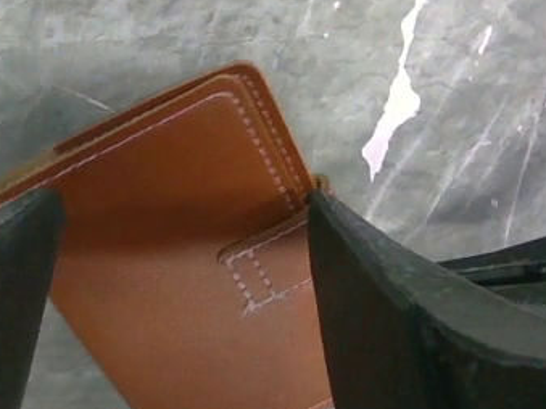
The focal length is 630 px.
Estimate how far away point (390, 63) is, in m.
0.207
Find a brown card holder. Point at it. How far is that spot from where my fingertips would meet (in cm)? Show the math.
Where the fingertips would meet: pixel (211, 207), depth ≈ 14.9 cm
Brown card holder: pixel (184, 292), depth ≈ 16.2 cm
Ahead = object depth - fingertip depth = 16.2 - 14.9 = 1.3 cm
Right of the fingertips ≈ -0.7 cm
Down from the fingertips ≈ 2.3 cm
Straight-line distance = √(ahead² + right² + down²) = √(1.3² + (-0.7)² + 2.3²) = 2.7 cm
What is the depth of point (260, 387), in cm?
17.4
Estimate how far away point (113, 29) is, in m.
0.164
